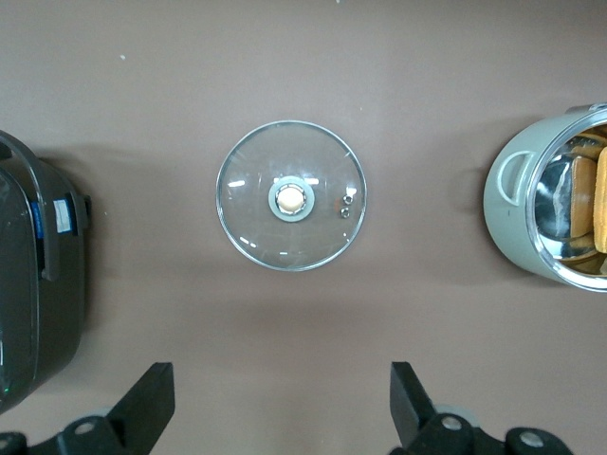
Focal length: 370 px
The distance between the lens and point (364,288) is 609 mm.
Between point (382,278) and point (584,211), the distance is 318 mm.
Measured from the camera, point (364,298) is 611 mm away.
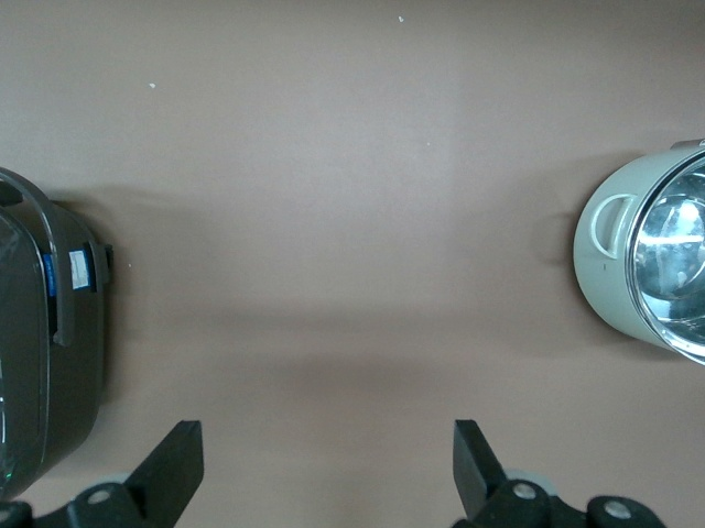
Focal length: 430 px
The distance between the lens and point (77,226) is 516 mm.
Between point (500,480) and point (33,411), the distance is 516 mm.
Measured from the camera, point (339,256) is 584 mm away.
